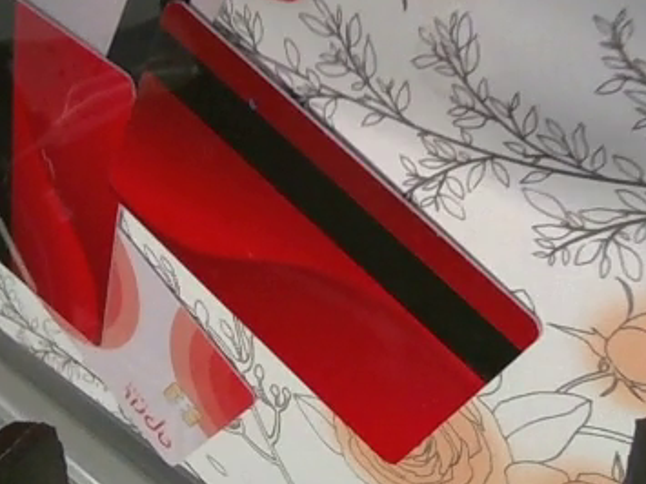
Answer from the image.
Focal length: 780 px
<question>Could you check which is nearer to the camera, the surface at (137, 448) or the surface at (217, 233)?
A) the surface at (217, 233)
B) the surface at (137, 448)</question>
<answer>A)</answer>
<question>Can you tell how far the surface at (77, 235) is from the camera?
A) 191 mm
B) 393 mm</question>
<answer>A)</answer>
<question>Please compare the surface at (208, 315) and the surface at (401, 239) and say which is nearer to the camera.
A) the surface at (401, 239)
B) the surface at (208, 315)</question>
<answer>A)</answer>
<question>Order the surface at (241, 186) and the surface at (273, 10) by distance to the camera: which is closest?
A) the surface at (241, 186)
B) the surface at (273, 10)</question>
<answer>B)</answer>
